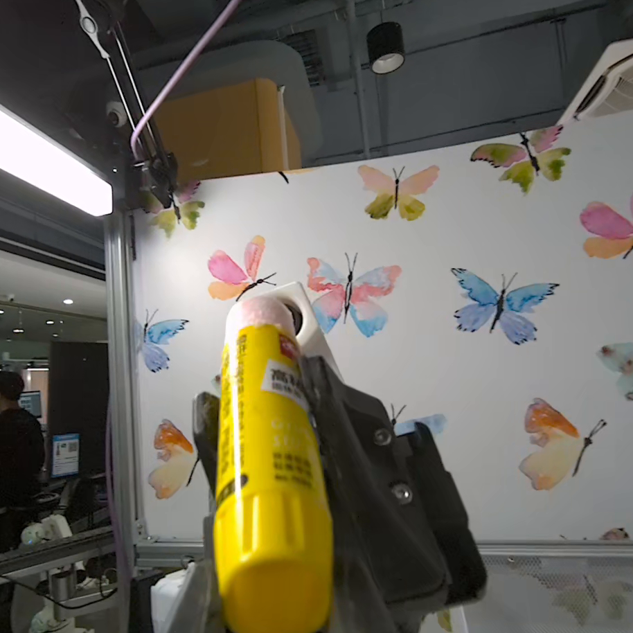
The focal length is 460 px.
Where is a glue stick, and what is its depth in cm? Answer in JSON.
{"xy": [271, 514], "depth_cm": 8.8}
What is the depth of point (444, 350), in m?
0.686
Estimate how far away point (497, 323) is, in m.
0.671
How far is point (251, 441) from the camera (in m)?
0.103
